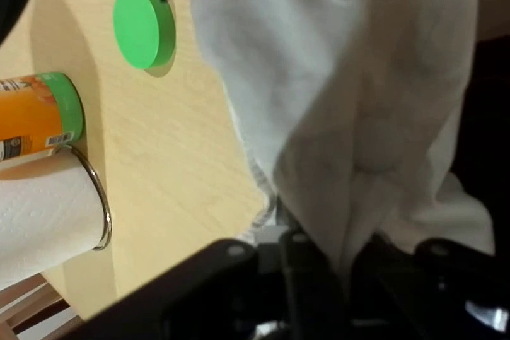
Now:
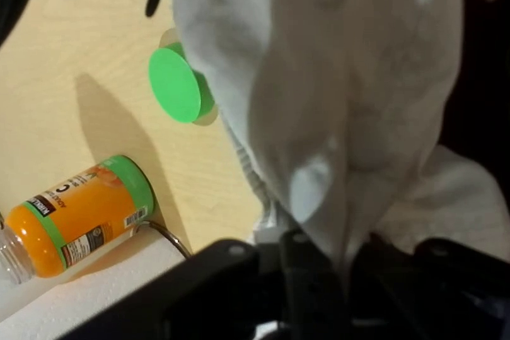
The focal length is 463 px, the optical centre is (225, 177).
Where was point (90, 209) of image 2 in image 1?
[15, 118]
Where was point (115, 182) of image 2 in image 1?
[48, 99]
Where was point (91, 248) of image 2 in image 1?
[5, 156]
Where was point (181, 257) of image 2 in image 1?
[95, 194]
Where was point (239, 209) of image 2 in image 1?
[162, 165]
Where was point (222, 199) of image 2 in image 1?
[149, 150]
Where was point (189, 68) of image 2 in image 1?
[155, 17]
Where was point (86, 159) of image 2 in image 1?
[24, 64]
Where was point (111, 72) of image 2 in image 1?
out of view
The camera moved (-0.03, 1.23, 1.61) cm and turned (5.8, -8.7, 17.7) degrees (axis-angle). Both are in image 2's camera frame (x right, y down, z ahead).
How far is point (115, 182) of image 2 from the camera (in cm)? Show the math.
In image 1: (48, 99)
Lens distortion: small
Corrected for the turn = (48, 99) rotated by (-5.8, 8.7, -17.7) degrees = (117, 192)
Parallax in y = 192 − 182 = 10 px
Pixels from centre = 192 − 177 = 15 px
Depth = (focal length × move down − pixels from centre × move ahead) / parallax = (463 × 1.23 − 15 × 1.61) / 10 = (569.49 − 24.15) / 10 = 545.34 / 10 = 54.5 cm
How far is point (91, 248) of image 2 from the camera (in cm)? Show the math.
In image 1: (5, 156)
Lens distortion: small
Corrected for the turn = (5, 156) rotated by (-5.8, 8.7, -17.7) degrees = (95, 256)
Parallax in y = 256 − 248 = 8 px, too small to triangulate
Depth ≈ 52.5 cm
